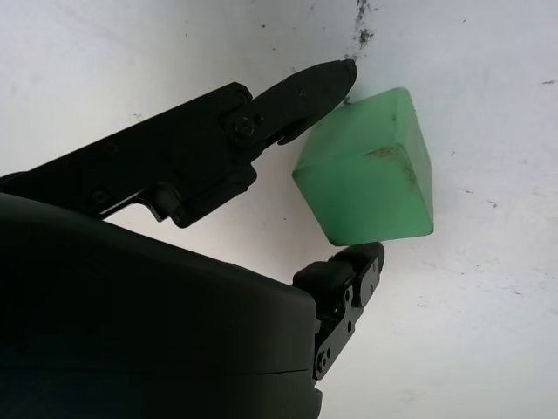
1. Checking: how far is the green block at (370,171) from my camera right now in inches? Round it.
5 in
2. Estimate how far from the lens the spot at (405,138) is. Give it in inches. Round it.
5 in
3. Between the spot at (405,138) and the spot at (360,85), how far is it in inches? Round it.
2 in
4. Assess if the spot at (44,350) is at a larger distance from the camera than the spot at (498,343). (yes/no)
no
